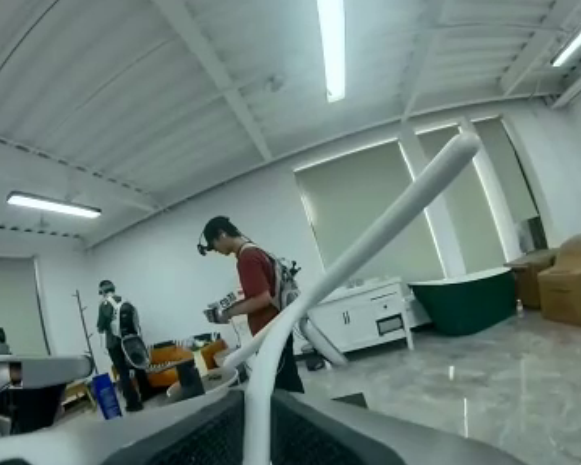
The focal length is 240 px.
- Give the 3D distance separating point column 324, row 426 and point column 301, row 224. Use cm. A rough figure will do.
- The distance is about 332 centimeters.
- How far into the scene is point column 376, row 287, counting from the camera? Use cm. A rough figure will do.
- Looks like 257 centimeters.
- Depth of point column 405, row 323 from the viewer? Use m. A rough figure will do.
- About 2.46 meters.
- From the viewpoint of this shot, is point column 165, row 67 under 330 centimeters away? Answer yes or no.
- Yes
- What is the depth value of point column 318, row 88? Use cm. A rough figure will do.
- It's 254 centimeters away.
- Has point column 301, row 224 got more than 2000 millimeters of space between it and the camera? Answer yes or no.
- Yes
